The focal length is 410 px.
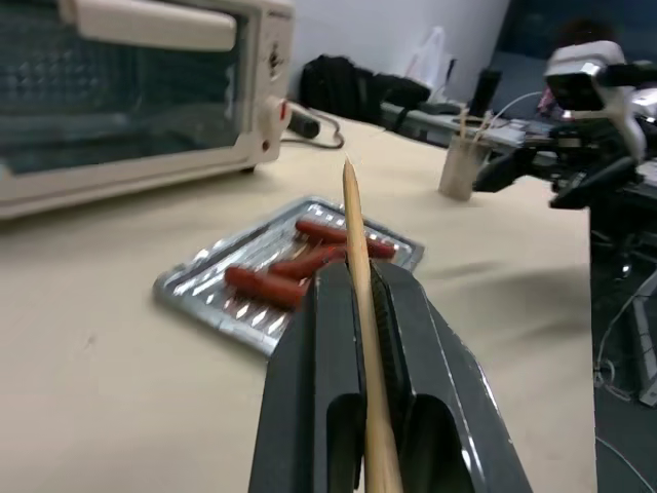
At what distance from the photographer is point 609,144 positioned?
0.320 metres

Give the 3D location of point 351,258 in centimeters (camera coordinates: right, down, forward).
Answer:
(0.6, 0.3, 10.0)

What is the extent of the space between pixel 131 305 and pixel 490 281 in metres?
0.296

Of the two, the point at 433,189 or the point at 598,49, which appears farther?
the point at 433,189

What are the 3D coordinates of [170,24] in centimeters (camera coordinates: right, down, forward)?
(-11.1, -16.2, 29.2)

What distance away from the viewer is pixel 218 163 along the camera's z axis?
41.3 cm

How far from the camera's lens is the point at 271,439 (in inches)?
2.25

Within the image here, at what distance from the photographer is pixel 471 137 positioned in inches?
21.43

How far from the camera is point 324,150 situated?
2.159 feet

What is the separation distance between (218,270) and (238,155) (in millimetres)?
181

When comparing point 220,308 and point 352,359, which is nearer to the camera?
point 352,359

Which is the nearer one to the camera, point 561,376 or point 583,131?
point 561,376

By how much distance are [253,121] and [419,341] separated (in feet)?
1.361

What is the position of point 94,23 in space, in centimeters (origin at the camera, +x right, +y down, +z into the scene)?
(-15.2, -14.8, 26.6)

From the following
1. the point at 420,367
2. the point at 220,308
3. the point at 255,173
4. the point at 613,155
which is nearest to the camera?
the point at 420,367

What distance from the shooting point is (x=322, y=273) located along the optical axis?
0.084 m

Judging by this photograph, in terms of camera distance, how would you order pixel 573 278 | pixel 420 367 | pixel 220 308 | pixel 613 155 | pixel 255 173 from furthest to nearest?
pixel 255 173 > pixel 573 278 > pixel 613 155 > pixel 220 308 > pixel 420 367

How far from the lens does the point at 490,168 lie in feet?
1.289

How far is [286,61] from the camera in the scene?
446mm

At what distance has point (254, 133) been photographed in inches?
17.67

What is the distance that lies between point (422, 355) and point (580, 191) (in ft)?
1.004

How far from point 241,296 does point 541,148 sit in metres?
0.294
